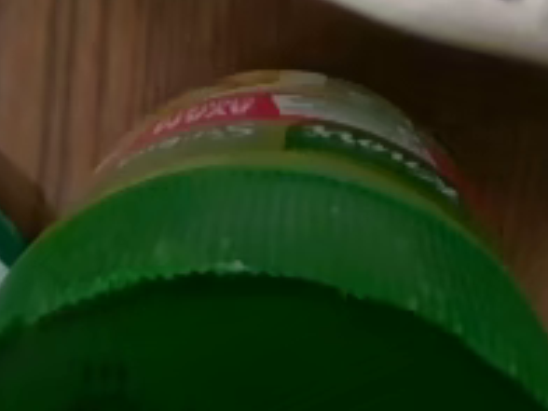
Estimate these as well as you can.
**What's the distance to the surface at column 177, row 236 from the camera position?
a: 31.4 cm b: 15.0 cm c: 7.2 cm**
c

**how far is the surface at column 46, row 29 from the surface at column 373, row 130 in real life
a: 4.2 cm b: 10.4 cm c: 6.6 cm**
c

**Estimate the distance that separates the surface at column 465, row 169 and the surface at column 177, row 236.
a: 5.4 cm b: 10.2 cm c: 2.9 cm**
b

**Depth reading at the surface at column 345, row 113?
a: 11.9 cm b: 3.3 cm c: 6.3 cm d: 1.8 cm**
a

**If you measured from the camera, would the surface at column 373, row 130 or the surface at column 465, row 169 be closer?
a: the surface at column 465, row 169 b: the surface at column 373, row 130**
b

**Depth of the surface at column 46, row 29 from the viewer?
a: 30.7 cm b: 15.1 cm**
b

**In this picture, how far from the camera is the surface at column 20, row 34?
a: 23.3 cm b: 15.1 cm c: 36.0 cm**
b

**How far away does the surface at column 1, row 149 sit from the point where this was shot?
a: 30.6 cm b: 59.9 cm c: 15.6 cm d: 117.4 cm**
c

